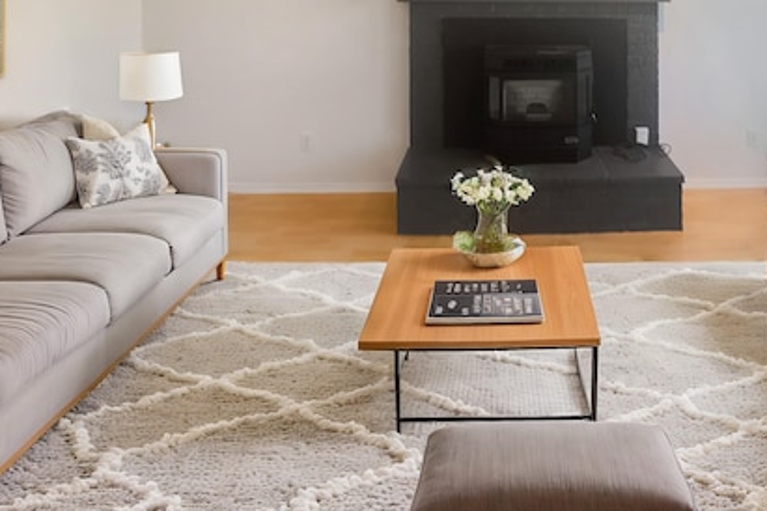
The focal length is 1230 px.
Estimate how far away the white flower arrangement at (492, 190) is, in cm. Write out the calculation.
Opposite edges: (455, 197), (529, 181)
True span ≈ 29.3 cm
Apparent span = √((529 − 455)² + (197 − 181)²) = 76 px
Depth = focal length × true span ÷ apparent span = 1230 × 29.3 ÷ 76 = 474.2 cm
